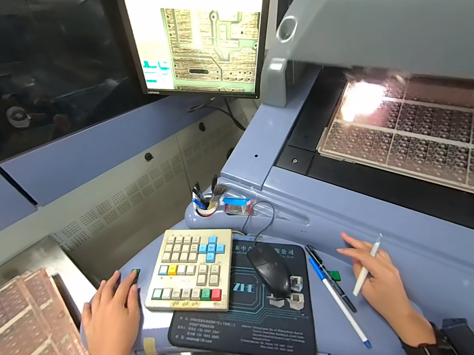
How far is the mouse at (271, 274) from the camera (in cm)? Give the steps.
Edges: (254, 244), (289, 295)
True span parallel to the image plane ≈ 13.1 cm
Span in the image = √((289 − 254)² + (295 − 244)²) = 62 px
Focal length ≈ 200 px
Depth = focal length × true span / span in the image = 200 × 13.1 / 62 = 42.3 cm
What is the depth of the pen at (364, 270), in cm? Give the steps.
Edges: (381, 233), (354, 295)
True span parallel to the image plane ≈ 12.1 cm
Span in the image = √((381 − 354)² + (295 − 233)²) = 68 px
Depth = focal length × true span / span in the image = 200 × 12.1 / 68 = 35.6 cm
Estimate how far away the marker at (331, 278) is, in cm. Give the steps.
Edges: (306, 245), (355, 312)
True span parallel to the image plane ≈ 17.2 cm
Span in the image = √((355 − 306)² + (312 − 245)²) = 83 px
Depth = focal length × true span / span in the image = 200 × 17.2 / 83 = 41.4 cm
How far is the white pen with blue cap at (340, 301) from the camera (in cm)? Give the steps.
Edges: (309, 257), (370, 348)
True span parallel to the image plane ≈ 21.0 cm
Span in the image = √((370 − 309)² + (348 − 257)²) = 110 px
Depth = focal length × true span / span in the image = 200 × 21.0 / 110 = 38.2 cm
